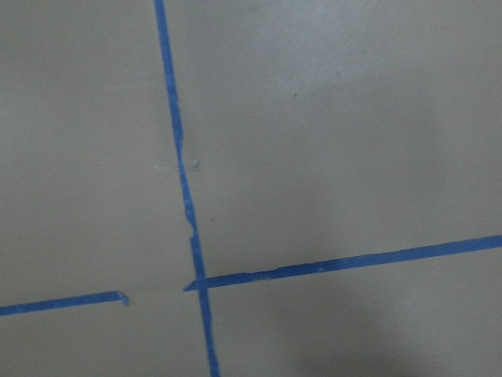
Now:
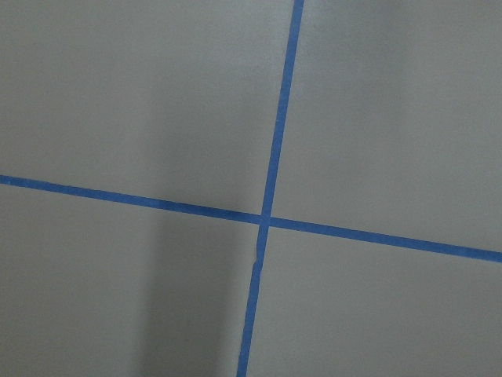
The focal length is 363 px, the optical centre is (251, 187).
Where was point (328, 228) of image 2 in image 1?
out of view
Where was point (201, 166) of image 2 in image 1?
out of view
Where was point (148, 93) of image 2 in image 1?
[467, 102]
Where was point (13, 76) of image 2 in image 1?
[283, 142]
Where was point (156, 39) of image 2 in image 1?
[453, 34]
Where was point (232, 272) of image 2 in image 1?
out of view
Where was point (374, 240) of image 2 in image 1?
out of view
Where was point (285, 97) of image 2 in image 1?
out of view
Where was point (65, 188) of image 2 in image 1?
[398, 252]
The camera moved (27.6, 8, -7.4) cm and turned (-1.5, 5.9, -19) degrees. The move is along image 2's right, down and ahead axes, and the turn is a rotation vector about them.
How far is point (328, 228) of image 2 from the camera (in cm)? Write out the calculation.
Same point in image 1: out of view, so can't triangulate
Depth by eye ≈ 37.6 cm
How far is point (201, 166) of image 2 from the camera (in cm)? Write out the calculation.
Same point in image 1: out of view, so can't triangulate
Depth by eye ≈ 38.7 cm
